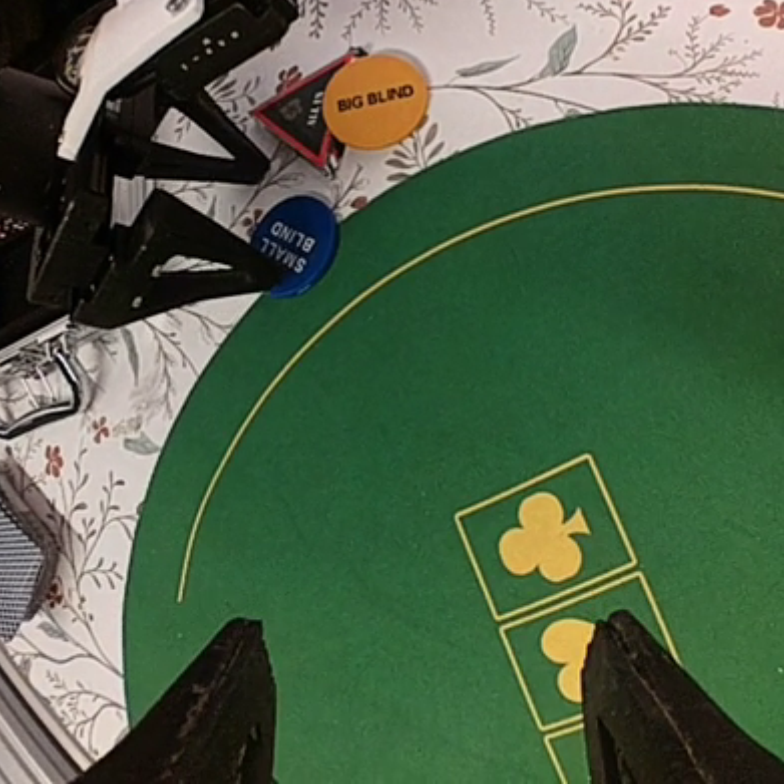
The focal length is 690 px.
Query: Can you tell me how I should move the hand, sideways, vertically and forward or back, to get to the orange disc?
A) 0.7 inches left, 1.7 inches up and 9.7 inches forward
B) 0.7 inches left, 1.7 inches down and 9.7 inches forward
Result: A) 0.7 inches left, 1.7 inches up and 9.7 inches forward
